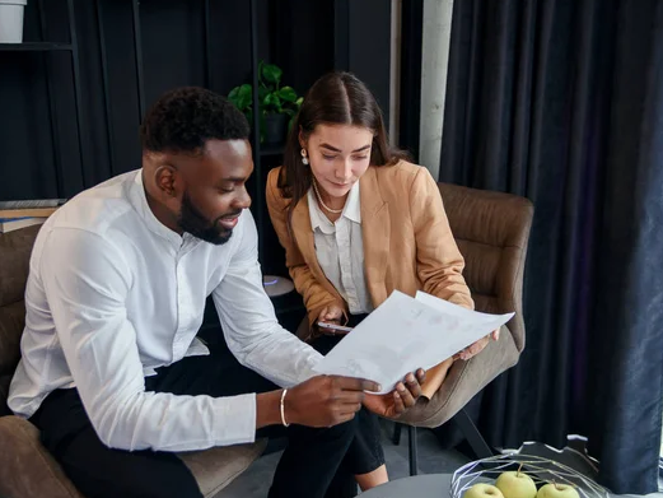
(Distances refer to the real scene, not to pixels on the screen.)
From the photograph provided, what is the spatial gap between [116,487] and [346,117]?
3.09ft

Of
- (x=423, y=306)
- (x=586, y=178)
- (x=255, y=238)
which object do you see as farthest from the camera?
(x=586, y=178)

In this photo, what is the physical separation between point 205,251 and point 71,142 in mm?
879

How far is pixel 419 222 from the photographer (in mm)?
1874

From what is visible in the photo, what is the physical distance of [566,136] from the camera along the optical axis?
2.02m

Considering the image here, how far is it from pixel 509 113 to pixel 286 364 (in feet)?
3.35

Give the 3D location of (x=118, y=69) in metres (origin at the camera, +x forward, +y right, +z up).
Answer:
(2.20, -0.63, 0.53)

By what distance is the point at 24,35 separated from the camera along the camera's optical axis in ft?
6.73

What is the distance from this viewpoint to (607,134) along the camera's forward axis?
1.93 metres

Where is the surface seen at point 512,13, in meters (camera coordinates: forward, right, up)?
(2.00, 0.50, 0.65)

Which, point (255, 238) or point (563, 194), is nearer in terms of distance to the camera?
point (255, 238)

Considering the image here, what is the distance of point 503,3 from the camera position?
1.99 metres

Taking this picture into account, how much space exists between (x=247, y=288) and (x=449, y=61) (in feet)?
3.21

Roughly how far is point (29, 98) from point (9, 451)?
1.13 metres

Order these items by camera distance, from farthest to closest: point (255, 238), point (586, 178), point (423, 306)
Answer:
point (586, 178), point (255, 238), point (423, 306)

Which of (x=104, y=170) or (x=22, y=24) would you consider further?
(x=104, y=170)

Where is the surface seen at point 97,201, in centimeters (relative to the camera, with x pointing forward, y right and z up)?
(137, -43, 9)

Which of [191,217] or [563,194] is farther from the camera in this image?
[563,194]

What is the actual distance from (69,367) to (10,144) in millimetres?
993

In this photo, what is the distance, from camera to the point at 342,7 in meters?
2.21

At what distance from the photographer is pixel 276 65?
2.40m

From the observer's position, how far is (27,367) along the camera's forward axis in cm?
146

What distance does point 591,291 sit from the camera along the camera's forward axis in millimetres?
2061
